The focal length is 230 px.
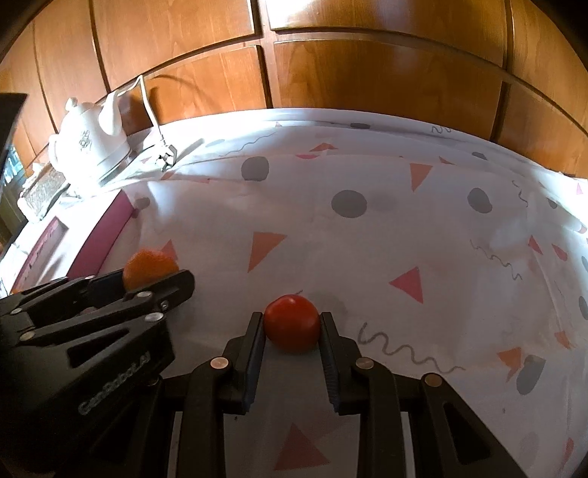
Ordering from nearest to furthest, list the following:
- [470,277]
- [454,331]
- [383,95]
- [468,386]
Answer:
[468,386] < [454,331] < [470,277] < [383,95]

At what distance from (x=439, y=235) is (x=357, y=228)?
7.1 centimetres

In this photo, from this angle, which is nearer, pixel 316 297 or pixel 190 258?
pixel 316 297

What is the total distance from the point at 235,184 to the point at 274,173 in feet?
0.134

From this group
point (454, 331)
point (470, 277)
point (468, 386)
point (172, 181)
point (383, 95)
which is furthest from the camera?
point (383, 95)

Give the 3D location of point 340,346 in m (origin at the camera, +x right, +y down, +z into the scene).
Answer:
(0.019, 0.044, 0.088)

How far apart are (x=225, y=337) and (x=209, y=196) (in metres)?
0.139

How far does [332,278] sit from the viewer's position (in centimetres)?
14.6

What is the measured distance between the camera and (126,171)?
0.314 meters

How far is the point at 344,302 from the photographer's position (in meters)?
0.134

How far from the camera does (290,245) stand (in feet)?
0.549

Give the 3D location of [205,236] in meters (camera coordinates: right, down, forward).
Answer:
(-0.071, -0.003, 0.178)

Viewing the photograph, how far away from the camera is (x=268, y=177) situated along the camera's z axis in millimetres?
225

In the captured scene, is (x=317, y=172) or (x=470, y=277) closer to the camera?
(x=470, y=277)

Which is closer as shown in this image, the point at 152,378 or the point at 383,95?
the point at 152,378

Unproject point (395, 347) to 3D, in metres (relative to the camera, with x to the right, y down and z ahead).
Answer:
(0.057, 0.059, 0.110)

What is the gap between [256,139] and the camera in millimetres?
299

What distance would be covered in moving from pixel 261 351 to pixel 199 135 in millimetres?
374

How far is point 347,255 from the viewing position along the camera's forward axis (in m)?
0.158

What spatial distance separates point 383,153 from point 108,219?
31.0cm

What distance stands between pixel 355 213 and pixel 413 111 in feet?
0.796

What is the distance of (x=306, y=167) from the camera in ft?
0.713

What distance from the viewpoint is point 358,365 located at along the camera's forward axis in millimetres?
73
